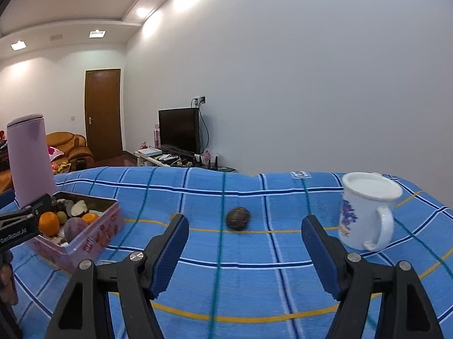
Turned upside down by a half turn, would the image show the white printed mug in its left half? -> Yes
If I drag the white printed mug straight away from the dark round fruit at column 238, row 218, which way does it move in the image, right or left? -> Right
